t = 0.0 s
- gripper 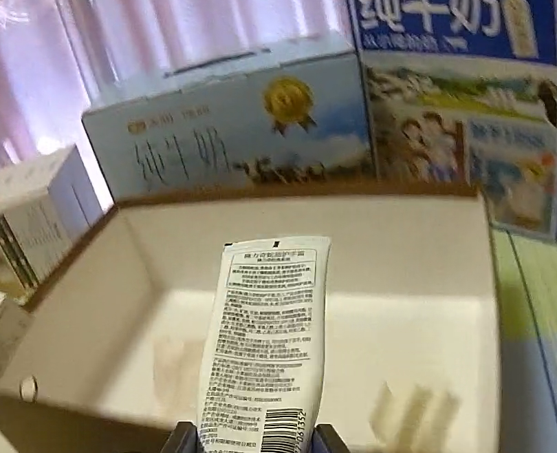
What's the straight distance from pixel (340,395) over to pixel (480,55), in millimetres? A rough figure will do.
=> 328mm.
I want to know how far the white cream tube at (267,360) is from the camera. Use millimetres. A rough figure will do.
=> 149mm.
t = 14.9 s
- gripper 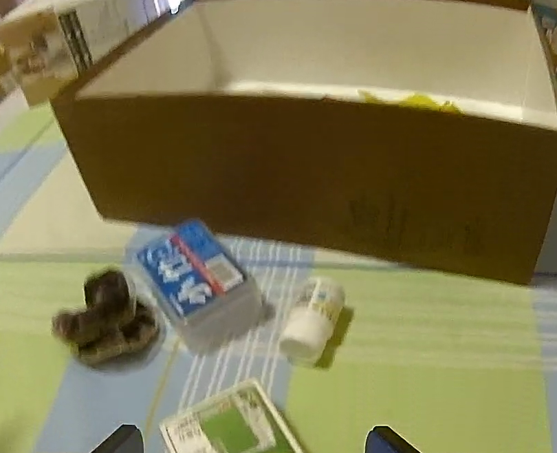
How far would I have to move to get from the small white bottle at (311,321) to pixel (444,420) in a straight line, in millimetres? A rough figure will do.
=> 91mm.
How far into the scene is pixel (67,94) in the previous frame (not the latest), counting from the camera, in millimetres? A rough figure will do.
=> 1484mm.
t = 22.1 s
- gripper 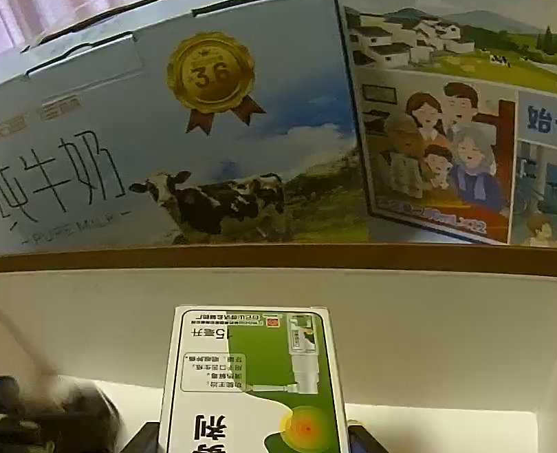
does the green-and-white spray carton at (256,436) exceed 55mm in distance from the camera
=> Yes.
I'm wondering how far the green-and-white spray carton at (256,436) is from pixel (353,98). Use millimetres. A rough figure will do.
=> 212mm.
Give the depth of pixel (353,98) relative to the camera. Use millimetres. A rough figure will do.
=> 284mm.
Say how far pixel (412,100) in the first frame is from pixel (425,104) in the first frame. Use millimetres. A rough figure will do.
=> 14mm.
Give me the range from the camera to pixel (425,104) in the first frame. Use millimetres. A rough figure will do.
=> 502mm.
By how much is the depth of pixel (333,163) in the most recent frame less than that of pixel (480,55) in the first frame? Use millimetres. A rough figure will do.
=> 128mm.
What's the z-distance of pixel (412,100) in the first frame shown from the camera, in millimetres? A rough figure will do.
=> 509mm.
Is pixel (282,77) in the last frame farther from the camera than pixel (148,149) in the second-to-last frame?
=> No.
